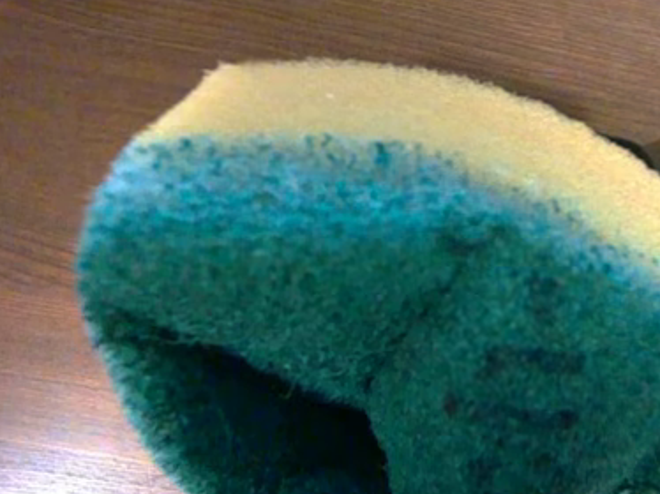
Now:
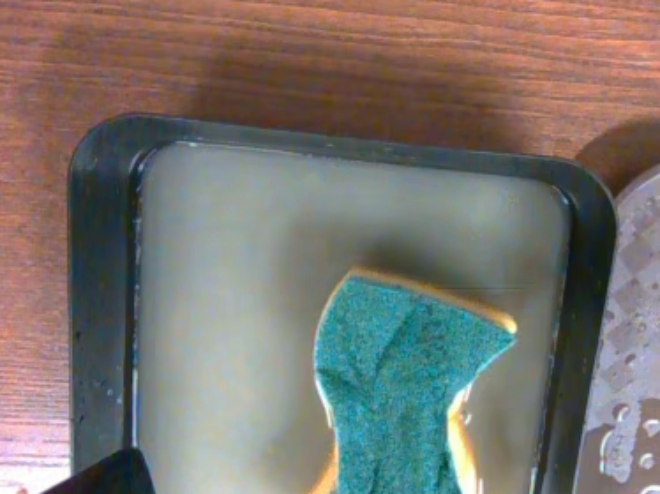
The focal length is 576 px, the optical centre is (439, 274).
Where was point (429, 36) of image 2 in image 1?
[548, 74]
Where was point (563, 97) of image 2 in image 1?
[624, 120]
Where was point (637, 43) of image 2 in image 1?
out of view
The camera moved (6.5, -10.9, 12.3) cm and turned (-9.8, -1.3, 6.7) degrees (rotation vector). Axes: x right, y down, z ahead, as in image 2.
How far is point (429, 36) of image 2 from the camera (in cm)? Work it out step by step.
Match in image 1: (548, 74)
Lens distortion: small
Without the rotation = (548, 74) rotated by (9.8, 1.3, -6.7) degrees = (539, -59)
Shift in x = 539 - 429 = 110 px
Pixels from centre = 539 - 439 = 100 px
Depth = (focal length · move right - pixels from centre · move ahead) / shift = (576 · 6.5 - 100 · 12.3) / 110 = (3744 - 1230) / 110 = 2514 / 110 = 22.9 cm
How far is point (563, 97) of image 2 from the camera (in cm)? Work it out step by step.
Match in image 1: (624, 120)
Lens distortion: small
Without the rotation = (624, 120) rotated by (9.8, 1.3, -6.7) degrees = (625, -17)
Shift in y = -17 - 97 = -114 px
Pixels from centre = -17 - 274 = -291 px
Depth = (focal length · move down - pixels from centre · move ahead) / shift = (576 · (-10.9) - (-291) · 12.3) / (-114) = (-6278.4 - (-3579.3)) / (-114) = -2699.1 / (-114) = 23.7 cm
